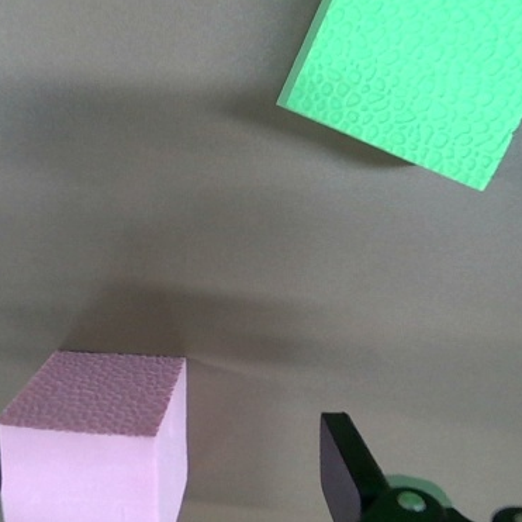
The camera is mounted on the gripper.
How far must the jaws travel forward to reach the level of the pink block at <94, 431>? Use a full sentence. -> For the fingertips to be even with the pink block at <94, 431>, the arm must advance 0.8 in.
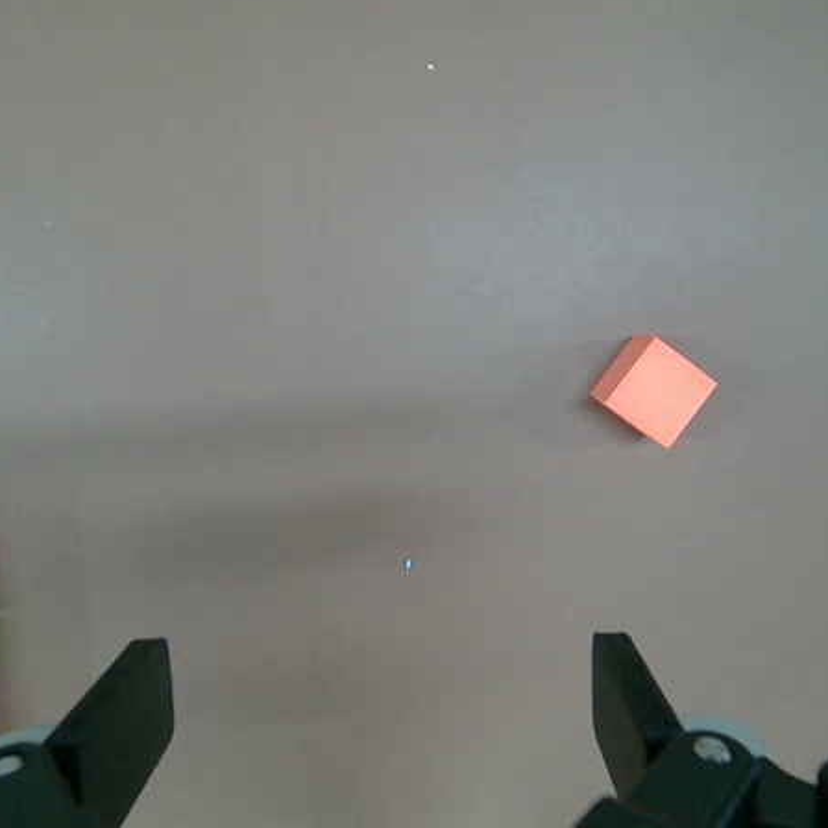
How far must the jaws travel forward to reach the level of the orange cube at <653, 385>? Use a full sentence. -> For the fingertips to be even with the orange cube at <653, 385>, the arm must advance 14.5 in.
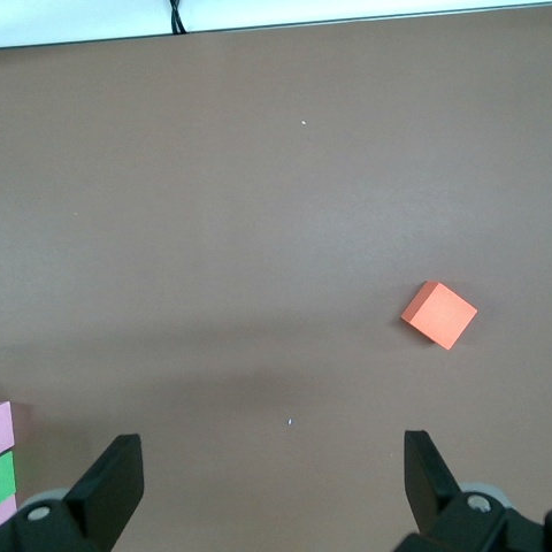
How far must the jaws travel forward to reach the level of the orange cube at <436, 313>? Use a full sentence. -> For the fingertips to be even with the orange cube at <436, 313>, the arm must advance 14.8 in.
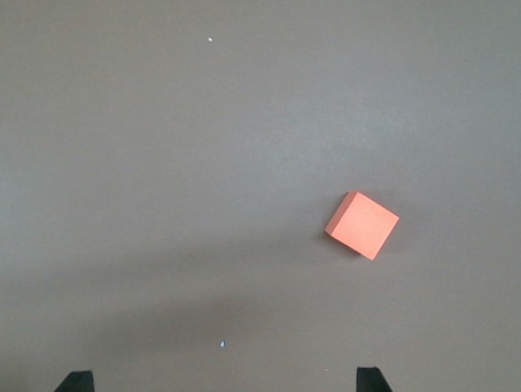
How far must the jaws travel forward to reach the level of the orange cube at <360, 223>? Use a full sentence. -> For the fingertips to be even with the orange cube at <360, 223>, the arm must advance 14.6 in.
